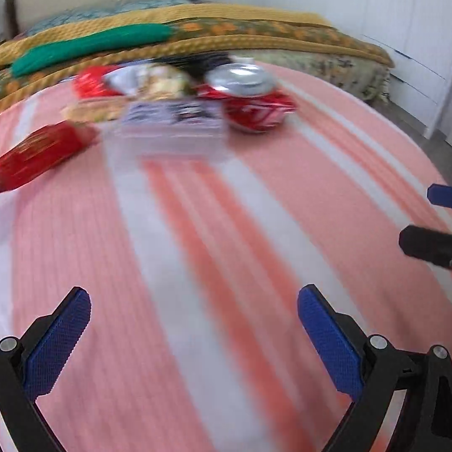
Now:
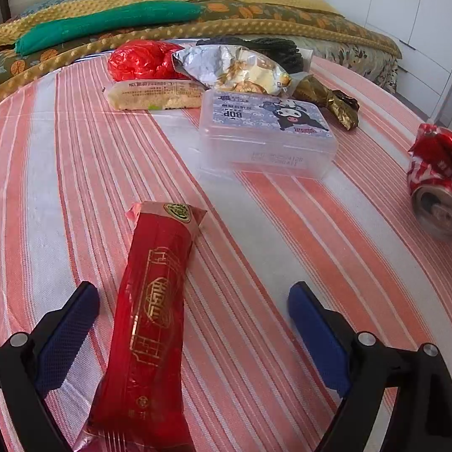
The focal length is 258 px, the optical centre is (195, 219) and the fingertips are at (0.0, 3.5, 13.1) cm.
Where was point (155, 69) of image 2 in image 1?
[106, 89]
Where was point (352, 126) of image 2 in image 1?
[275, 121]
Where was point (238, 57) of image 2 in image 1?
[151, 72]
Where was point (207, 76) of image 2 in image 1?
[130, 91]
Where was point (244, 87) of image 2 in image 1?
[158, 96]
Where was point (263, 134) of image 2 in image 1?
[159, 129]
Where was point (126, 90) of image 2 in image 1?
[78, 106]
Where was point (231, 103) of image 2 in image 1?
[144, 109]
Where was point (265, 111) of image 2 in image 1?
[168, 111]
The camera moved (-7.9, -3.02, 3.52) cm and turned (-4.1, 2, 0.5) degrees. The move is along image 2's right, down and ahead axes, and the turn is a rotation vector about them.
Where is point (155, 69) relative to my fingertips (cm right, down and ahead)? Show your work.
Match in image 1: (106, 89)
Lens distortion: too large to triangulate
Depth by eye ≈ 22.5 cm
Right of the camera ≈ -4.0 cm
Down from the camera ≈ -15.0 cm
Offset = (right, down, depth) - fingertips = (-4.0, -15.0, 22.5) - (0.0, 3.5, 13.1) = (-4.0, -18.5, 9.4) cm
Is that point where the fingertips would close? no
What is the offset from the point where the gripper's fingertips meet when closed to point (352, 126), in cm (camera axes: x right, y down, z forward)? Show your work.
Match in image 1: (275, 121)
Lens distortion: too large to triangulate
Depth by eye ≈ 20.7 cm
Right of the camera ≈ 15.5 cm
Down from the camera ≈ -9.2 cm
Offset = (right, down, depth) - fingertips = (15.5, -9.2, 20.7) - (0.0, 3.5, 13.1) = (15.5, -12.7, 7.6) cm
Is that point where the fingertips would close? no
